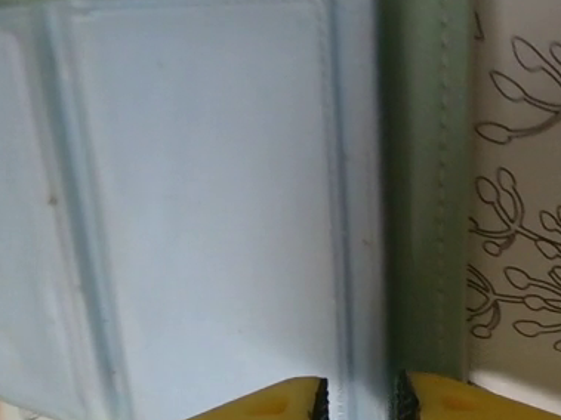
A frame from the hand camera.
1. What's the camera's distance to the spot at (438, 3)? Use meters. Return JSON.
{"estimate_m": 0.08}
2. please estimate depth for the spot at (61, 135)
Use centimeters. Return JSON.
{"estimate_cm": 12}
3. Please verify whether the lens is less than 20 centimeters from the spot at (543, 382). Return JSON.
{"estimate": true}
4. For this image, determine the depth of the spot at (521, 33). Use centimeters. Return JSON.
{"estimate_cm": 8}
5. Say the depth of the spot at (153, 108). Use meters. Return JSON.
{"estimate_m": 0.11}
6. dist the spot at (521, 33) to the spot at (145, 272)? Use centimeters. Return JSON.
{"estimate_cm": 9}
